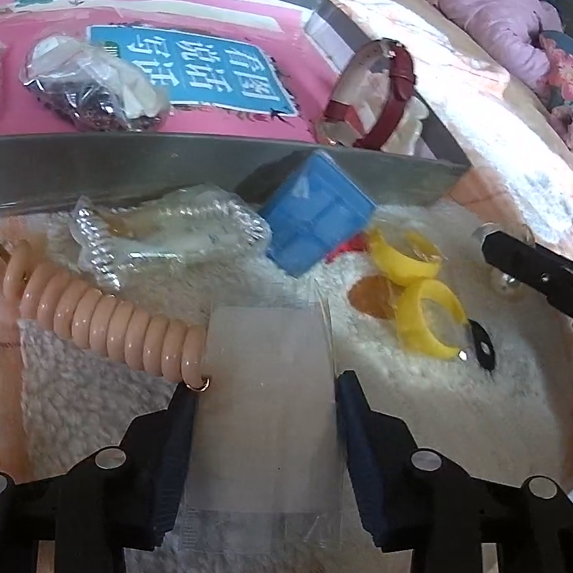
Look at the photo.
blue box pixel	316,221
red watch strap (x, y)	388,93
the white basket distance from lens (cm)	Not in frame
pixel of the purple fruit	Not found
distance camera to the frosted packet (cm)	10.8
